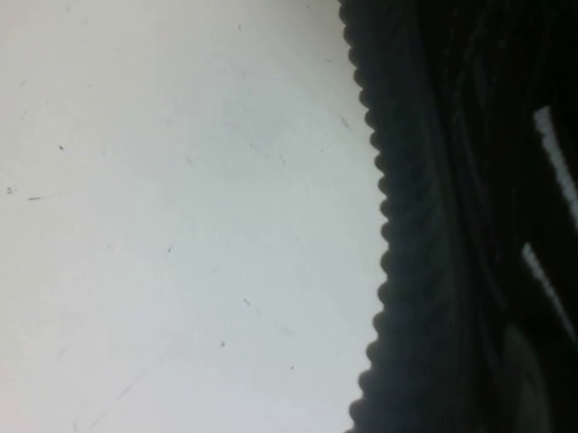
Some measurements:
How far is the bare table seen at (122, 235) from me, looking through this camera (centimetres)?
~35.4 centimetres
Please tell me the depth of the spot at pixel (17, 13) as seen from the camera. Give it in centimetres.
~35.8 centimetres
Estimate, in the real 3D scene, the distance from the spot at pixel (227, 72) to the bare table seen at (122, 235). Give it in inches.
~3.9 inches
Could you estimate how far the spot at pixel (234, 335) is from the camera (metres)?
~0.360 metres
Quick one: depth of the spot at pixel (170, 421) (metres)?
~0.348 metres
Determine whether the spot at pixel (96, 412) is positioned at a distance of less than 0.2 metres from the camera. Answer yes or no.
no
